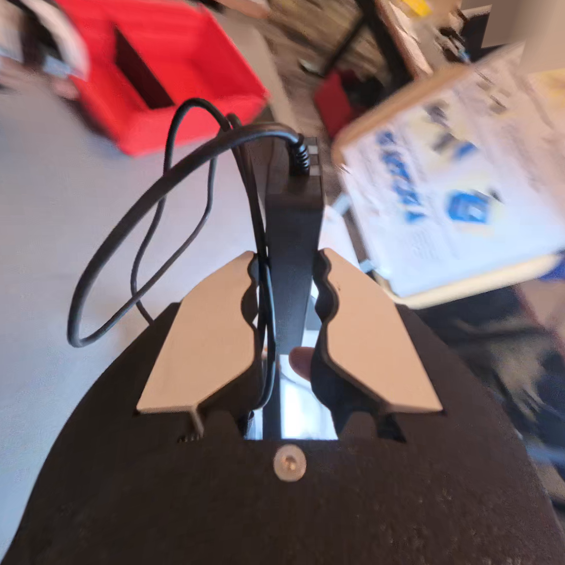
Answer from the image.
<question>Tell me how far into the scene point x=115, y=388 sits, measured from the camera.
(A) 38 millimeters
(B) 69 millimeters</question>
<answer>(B)</answer>
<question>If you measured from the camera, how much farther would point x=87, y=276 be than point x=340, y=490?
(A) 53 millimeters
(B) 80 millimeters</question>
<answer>(B)</answer>
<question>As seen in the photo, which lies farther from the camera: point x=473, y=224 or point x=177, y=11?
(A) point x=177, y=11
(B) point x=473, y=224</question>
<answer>(A)</answer>
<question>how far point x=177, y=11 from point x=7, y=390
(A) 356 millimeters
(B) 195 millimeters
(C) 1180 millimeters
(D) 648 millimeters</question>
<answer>(D)</answer>
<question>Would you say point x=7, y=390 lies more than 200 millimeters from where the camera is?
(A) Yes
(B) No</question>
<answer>(A)</answer>
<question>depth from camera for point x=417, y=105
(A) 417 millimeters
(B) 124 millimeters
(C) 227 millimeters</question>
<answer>(A)</answer>
